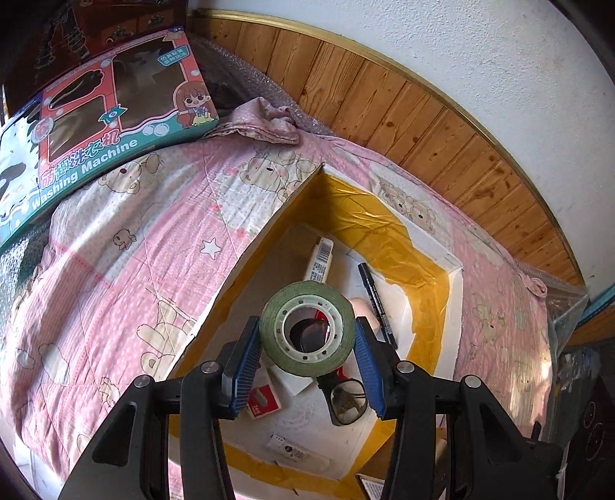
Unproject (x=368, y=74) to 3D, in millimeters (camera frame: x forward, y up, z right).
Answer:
(346, 366, 121)

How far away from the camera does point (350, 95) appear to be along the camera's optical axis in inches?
15.77

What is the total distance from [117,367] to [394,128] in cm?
62.5

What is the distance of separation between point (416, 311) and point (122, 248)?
1.388 ft

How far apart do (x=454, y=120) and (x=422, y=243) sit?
1.067 ft

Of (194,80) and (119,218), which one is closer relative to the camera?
(119,218)

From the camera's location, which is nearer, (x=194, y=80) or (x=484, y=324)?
(x=194, y=80)

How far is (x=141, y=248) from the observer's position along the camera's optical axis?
25.7cm

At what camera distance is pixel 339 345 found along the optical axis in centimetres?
11.3

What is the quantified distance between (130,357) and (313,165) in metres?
0.427

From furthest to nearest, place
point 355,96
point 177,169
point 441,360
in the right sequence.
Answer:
point 355,96, point 177,169, point 441,360

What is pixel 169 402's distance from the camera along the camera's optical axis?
60mm

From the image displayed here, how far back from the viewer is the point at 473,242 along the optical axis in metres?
0.518

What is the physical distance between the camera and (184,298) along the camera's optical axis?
0.825 feet

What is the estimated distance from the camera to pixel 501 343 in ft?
1.303

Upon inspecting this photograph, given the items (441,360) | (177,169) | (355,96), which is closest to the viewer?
(441,360)

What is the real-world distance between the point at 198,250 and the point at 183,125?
19.8cm

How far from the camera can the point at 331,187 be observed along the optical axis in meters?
0.267

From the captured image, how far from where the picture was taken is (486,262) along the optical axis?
0.507 metres

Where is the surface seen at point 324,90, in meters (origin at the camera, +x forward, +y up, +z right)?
(0.404, 0.358, 0.036)

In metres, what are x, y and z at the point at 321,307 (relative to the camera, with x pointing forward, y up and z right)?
(0.122, -0.025, 0.008)

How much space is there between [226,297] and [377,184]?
0.386 m

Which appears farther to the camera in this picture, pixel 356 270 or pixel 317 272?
pixel 356 270
